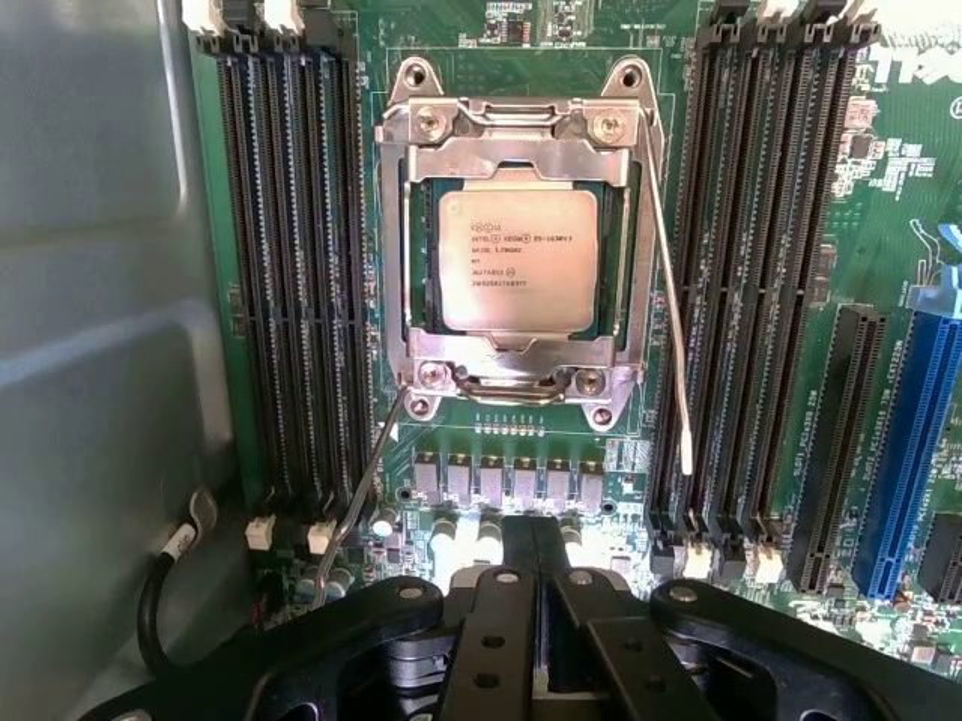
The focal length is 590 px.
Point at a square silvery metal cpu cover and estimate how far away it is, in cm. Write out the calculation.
Position in the image: (519, 141)
Endpoints: (520, 98), (520, 404)
Size in the image = 404 - 98 = 306 px
Real size ≈ 8.3 cm
Distance = focal length × real size / size in the image = 590 × 8.3 / 306 = 16.0 cm
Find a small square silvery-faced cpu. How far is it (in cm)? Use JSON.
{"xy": [519, 260], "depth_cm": 15.9}
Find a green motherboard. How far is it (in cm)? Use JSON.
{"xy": [513, 71], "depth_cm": 15.3}
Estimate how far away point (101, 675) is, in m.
0.15
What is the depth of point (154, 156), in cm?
15.1
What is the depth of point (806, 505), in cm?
17.9
